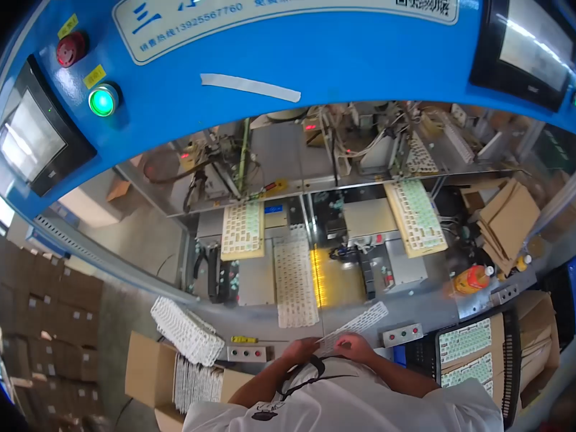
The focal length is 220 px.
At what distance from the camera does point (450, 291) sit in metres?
0.671

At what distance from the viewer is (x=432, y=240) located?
1.911 ft

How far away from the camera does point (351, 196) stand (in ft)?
3.211

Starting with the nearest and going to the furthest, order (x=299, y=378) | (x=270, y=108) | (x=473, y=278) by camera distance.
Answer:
(x=270, y=108), (x=299, y=378), (x=473, y=278)

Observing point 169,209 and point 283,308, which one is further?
point 169,209

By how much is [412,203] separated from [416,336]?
0.463m

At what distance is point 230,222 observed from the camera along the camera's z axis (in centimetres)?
75.4

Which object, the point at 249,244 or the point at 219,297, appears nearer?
the point at 249,244

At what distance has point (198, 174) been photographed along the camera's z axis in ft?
1.899

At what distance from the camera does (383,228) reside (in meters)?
0.689

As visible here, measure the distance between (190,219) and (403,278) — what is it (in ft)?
3.073

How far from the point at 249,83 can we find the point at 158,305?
101.0 centimetres

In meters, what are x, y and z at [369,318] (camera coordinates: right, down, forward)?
(0.255, 0.325, 0.612)

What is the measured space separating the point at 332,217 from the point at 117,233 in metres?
2.256

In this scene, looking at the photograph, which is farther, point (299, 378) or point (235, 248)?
point (235, 248)

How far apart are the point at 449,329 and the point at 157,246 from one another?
7.101ft

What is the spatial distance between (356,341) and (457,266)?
64.1 cm

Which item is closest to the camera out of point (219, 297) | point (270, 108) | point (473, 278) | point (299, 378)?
point (270, 108)

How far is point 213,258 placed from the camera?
0.816 meters

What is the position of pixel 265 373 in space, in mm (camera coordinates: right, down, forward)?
(-62, 397, 454)

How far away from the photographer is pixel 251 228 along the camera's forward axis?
2.391 ft

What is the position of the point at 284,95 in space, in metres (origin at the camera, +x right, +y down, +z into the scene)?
(-0.003, -0.087, 0.142)

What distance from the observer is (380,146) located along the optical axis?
2.152 ft
